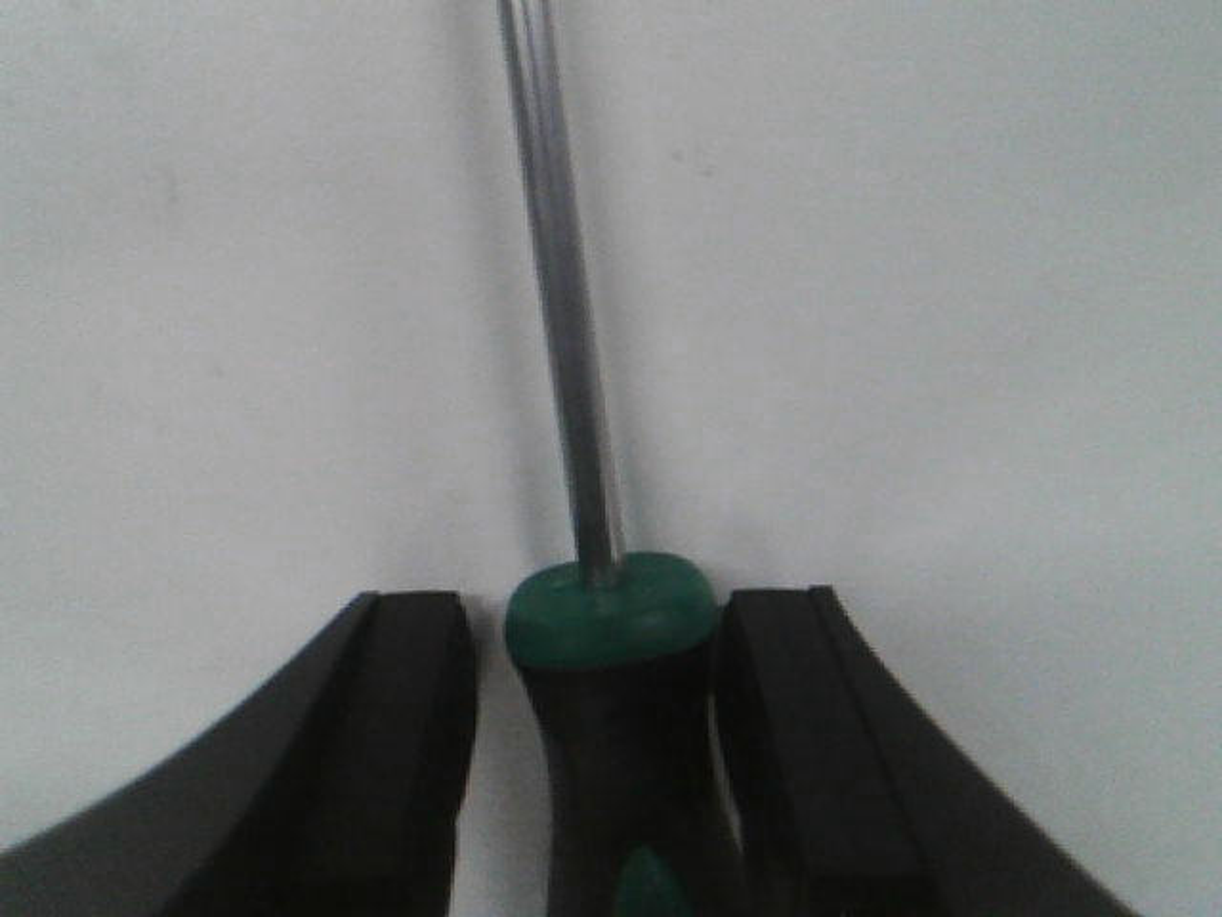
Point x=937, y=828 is 0.063 m above the table.
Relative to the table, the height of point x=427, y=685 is 0.037 m.
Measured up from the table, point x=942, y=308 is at 0.000 m.
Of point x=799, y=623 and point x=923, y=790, point x=799, y=623 is lower.
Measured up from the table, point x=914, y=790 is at 0.058 m.
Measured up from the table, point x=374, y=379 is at 0.000 m.
